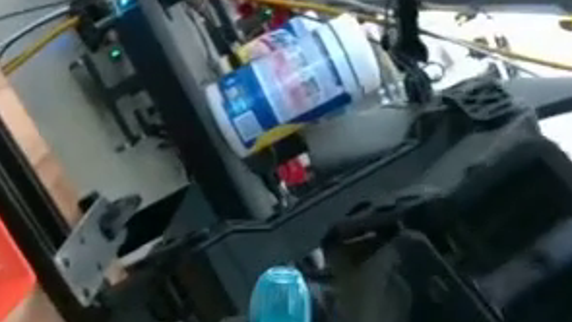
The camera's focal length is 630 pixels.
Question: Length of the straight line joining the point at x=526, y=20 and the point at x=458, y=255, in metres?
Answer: 3.963 m

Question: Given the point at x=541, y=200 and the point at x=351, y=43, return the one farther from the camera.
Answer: the point at x=351, y=43

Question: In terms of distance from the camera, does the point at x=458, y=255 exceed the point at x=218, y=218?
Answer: nope

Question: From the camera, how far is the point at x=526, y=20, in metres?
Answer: 3.853 m

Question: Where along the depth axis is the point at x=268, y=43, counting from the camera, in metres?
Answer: 0.865 m

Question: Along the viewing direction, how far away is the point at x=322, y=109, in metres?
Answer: 0.834 m

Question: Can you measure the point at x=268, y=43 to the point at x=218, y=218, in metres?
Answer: 0.245 m

